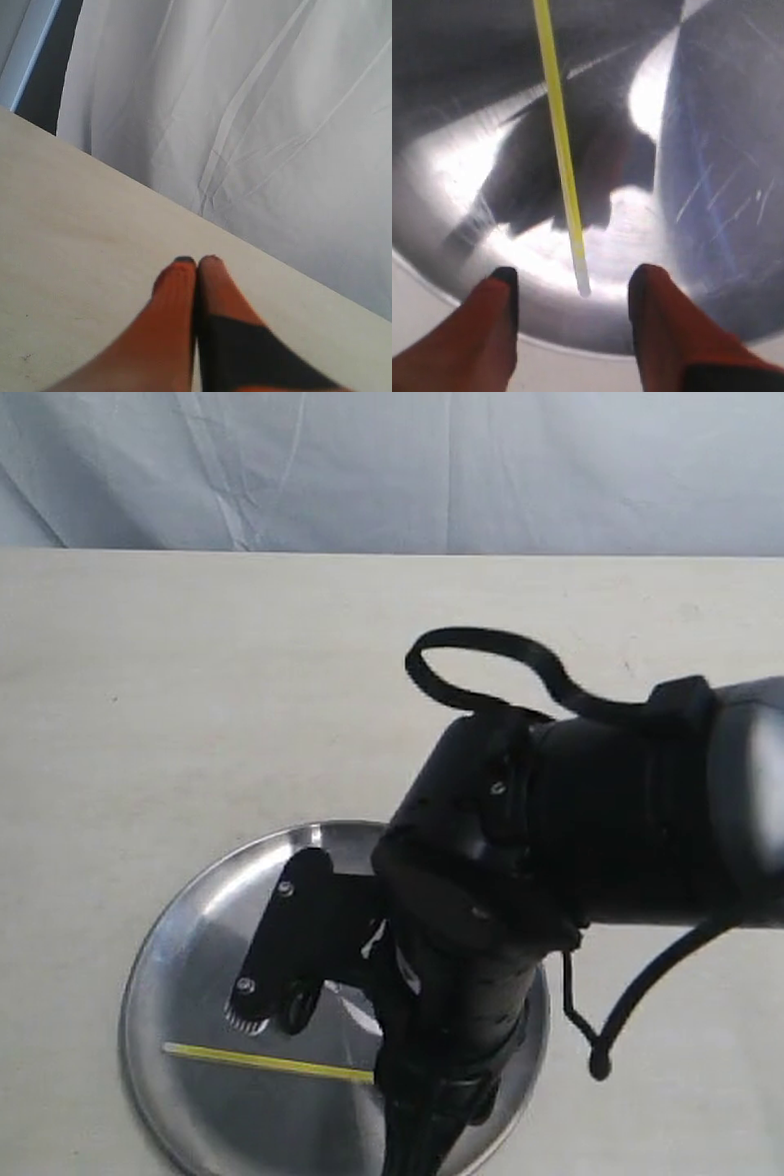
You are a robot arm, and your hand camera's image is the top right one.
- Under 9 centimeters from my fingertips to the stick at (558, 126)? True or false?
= true
